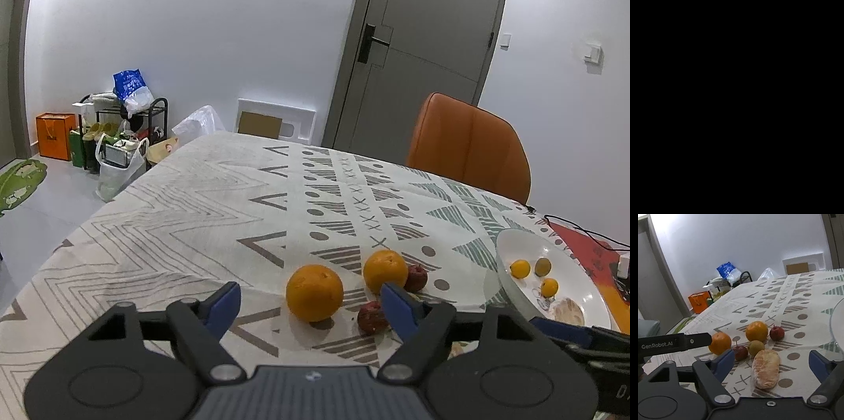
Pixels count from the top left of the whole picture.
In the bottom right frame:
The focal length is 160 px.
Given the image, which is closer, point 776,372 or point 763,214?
point 776,372

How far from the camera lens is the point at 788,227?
4.732ft

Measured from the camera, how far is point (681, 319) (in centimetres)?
288.3

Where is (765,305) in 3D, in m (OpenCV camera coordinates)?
(0.059, -0.029, 0.392)

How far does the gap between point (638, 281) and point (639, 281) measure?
2.0cm

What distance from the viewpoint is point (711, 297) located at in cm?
229.3

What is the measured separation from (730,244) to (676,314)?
161.4 cm

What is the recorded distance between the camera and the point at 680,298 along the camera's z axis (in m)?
2.719

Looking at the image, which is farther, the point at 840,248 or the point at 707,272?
the point at 707,272

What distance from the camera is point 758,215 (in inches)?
59.96

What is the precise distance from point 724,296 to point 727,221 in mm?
1576

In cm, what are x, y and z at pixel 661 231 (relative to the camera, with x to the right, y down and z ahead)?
(-144.5, -141.8, 229.5)

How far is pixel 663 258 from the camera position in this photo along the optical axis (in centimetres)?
240.9

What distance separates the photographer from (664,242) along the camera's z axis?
237.6cm

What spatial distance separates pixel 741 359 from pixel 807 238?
1.574 metres

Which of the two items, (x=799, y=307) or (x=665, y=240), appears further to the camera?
(x=665, y=240)

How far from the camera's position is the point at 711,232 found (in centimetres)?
193.3
